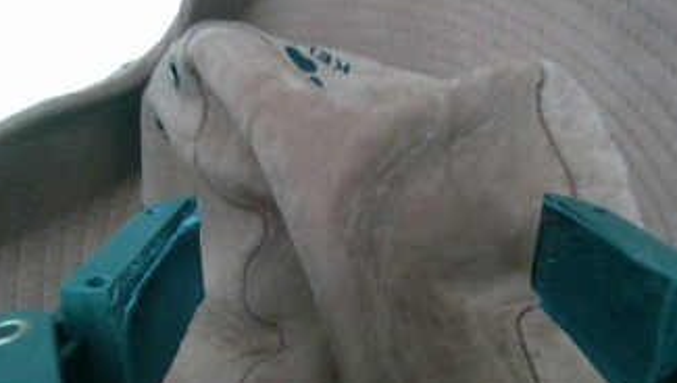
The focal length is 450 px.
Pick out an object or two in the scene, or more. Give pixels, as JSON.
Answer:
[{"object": "creased crown", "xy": [378, 205]}]

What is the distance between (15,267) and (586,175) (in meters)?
0.184

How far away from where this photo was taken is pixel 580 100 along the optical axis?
0.406 ft

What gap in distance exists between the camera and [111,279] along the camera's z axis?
66 millimetres

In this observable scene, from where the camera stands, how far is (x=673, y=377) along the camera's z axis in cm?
6.6

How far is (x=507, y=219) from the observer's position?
0.096 m

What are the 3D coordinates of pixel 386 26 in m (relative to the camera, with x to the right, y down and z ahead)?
(0.022, -0.078, 0.215)

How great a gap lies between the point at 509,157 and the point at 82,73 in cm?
20.5

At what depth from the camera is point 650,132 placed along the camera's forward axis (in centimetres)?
18.5

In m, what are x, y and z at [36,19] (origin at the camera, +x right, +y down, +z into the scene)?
(-0.155, -0.088, 0.224)

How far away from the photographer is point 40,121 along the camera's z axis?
0.142 metres

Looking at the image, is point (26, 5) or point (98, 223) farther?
point (26, 5)

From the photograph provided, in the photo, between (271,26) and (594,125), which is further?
(271,26)

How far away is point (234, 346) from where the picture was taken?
13.3 cm

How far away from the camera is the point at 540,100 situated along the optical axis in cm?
12.2

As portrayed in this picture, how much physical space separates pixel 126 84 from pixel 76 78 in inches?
3.59

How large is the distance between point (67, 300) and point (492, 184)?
0.088 meters

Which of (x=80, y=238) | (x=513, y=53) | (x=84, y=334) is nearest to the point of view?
(x=84, y=334)
